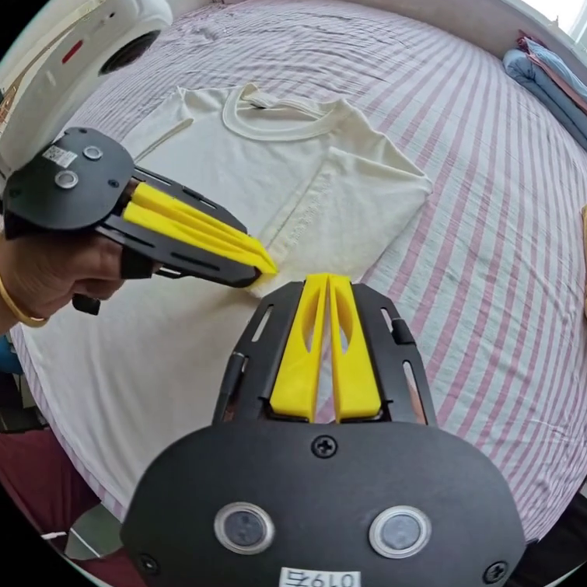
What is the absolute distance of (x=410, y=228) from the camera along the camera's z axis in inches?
8.12

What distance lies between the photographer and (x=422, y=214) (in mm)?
209

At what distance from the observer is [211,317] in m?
0.203

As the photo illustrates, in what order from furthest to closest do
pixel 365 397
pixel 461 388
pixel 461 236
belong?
1. pixel 461 236
2. pixel 461 388
3. pixel 365 397

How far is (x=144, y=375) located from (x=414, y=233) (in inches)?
13.05

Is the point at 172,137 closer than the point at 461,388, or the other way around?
the point at 461,388

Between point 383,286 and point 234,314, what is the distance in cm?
14.6

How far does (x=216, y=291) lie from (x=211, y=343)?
0.049 meters

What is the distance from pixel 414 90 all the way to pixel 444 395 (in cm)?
49.9

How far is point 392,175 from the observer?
0.210 metres

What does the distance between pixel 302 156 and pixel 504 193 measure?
1.015 feet

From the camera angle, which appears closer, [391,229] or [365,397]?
[365,397]

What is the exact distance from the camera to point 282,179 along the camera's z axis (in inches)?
8.89

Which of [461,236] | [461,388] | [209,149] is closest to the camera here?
[461,388]

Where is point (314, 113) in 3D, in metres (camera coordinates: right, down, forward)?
(0.021, -0.250, 0.237)

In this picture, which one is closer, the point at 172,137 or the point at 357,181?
the point at 357,181

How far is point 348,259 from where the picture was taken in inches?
7.93

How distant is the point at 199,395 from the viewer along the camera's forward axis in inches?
7.50

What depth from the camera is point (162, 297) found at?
8.35 inches

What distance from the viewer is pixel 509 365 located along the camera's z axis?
0.161 meters

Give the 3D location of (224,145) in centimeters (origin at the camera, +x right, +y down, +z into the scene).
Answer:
(-10.1, -19.6, 24.7)

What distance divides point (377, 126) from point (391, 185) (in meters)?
0.121

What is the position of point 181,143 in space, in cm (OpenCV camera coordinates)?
(-18.1, -22.2, 26.3)
